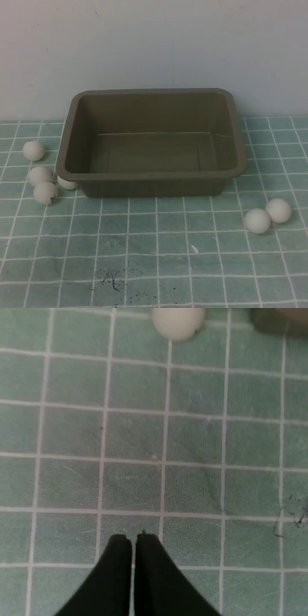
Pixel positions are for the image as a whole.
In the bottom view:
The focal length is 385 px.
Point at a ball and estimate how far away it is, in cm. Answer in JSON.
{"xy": [178, 323], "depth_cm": 29.1}
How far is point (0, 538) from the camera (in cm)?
27.7
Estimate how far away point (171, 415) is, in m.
0.304
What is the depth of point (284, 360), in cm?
32.3
